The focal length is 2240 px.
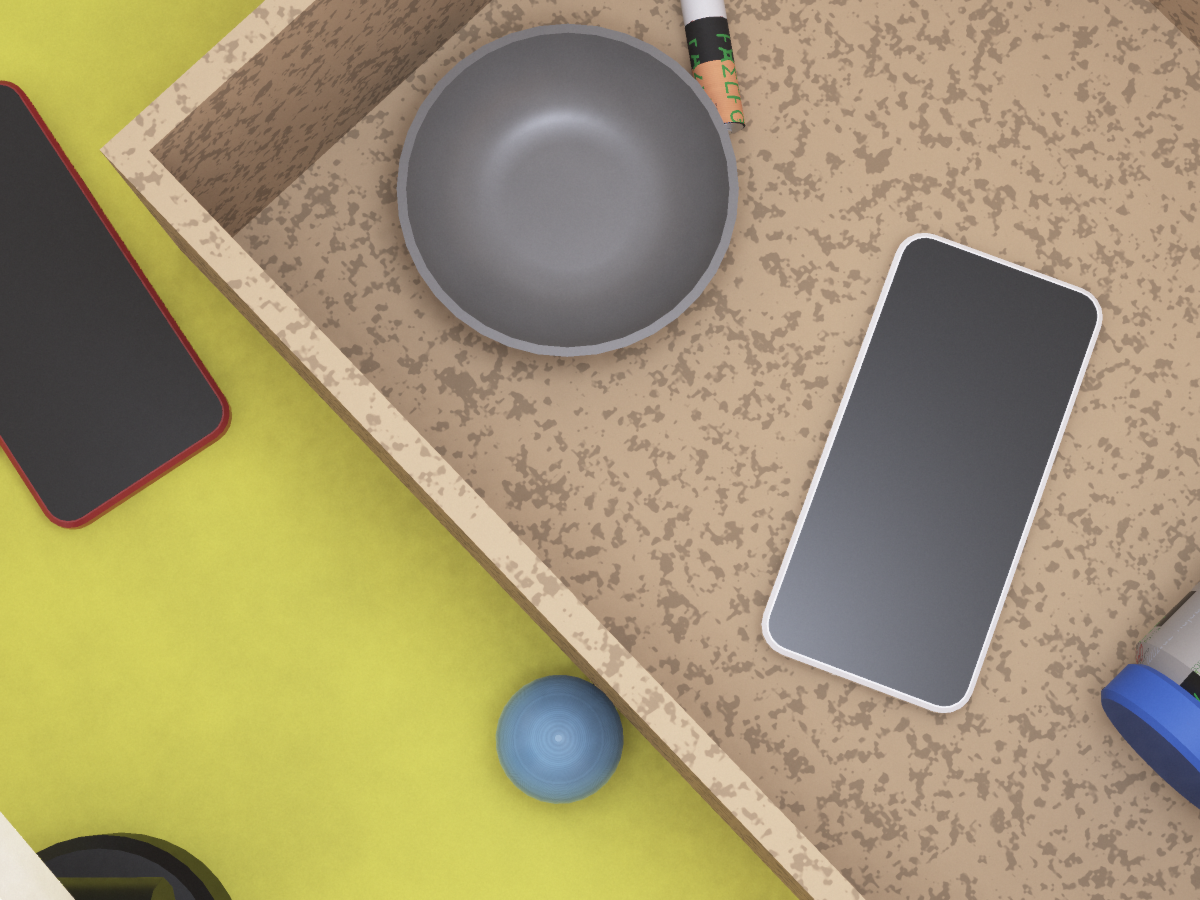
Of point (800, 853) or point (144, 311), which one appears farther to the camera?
point (144, 311)

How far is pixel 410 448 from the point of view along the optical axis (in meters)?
0.608

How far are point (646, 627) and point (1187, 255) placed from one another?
21.5 cm

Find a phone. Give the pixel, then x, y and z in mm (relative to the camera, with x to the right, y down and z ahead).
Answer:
(932,473), at (106, 8, 717)

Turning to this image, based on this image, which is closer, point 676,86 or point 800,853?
point 800,853

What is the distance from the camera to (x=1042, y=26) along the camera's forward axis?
2.450 feet

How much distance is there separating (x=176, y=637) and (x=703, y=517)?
17.4 cm

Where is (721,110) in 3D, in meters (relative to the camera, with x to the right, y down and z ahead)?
(0.039, -0.110, 0.728)

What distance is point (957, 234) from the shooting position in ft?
2.416

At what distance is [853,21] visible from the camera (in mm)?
747

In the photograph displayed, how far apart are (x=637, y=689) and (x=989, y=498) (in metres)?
0.170

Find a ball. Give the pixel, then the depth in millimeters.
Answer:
(559,739), 677 millimeters

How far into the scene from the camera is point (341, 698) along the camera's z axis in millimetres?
718

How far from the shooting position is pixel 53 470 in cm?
72.0

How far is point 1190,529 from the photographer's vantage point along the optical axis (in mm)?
723

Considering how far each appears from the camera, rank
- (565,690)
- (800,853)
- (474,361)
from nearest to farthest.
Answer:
1. (800,853)
2. (565,690)
3. (474,361)

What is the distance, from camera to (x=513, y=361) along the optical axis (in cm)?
73.1

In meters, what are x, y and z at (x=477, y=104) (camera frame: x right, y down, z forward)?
(-0.040, -0.112, 0.729)

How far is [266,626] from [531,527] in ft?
0.298
